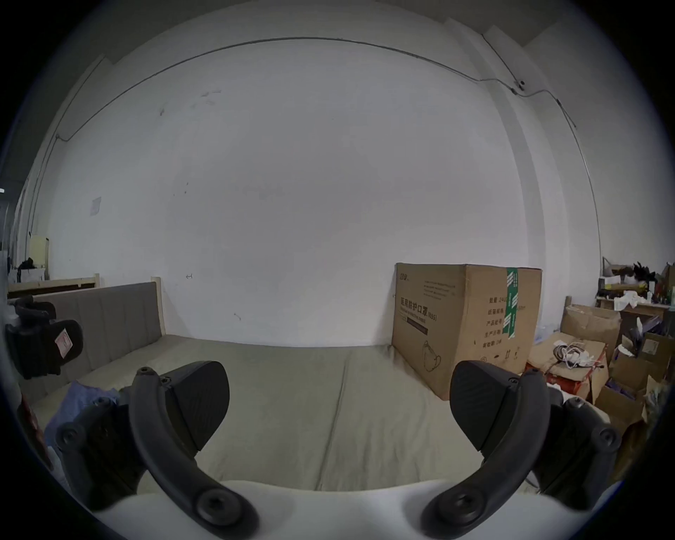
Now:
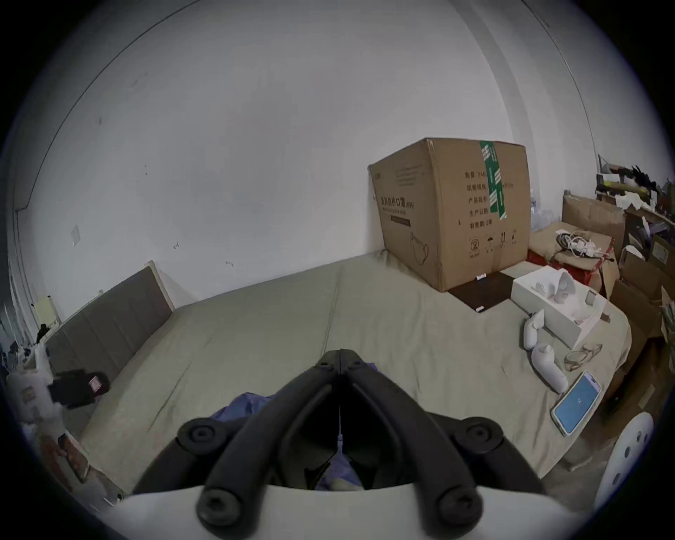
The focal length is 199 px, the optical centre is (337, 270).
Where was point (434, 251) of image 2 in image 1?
[445, 364]
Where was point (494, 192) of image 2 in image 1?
[509, 315]
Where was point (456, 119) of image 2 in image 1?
[482, 230]
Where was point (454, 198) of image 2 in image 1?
[475, 320]
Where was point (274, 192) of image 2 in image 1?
[303, 264]
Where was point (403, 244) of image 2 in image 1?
[413, 348]
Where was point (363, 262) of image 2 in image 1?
[370, 355]
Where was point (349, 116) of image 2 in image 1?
[390, 212]
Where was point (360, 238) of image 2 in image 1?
[370, 330]
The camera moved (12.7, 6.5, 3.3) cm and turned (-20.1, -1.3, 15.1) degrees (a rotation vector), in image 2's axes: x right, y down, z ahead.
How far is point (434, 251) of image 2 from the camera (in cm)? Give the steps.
Same point in image 1: (445, 364)
Lens distortion: too large to triangulate
Depth ≈ 61.6 cm
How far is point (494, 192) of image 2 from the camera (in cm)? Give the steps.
Same point in image 1: (509, 315)
Lens distortion: too large to triangulate
Depth ≈ 51.2 cm
